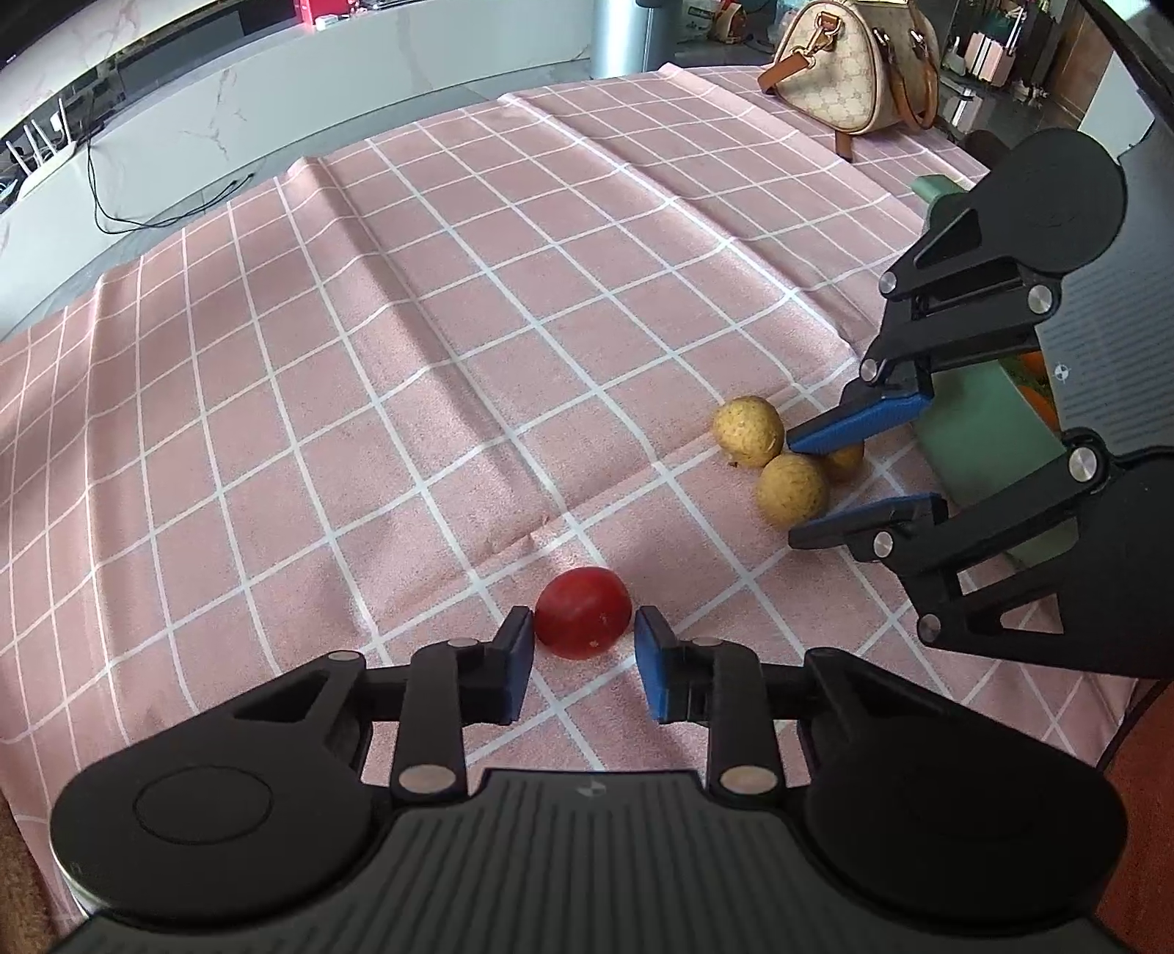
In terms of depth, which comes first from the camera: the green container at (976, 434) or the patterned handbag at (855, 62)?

Should be the green container.

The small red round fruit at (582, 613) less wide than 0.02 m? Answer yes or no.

No

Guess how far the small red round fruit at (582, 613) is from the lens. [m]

That's 0.152 m.

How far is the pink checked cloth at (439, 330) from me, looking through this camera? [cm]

That's 22.5 cm.

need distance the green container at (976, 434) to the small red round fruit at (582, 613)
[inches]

That's roughly 5.7 in.

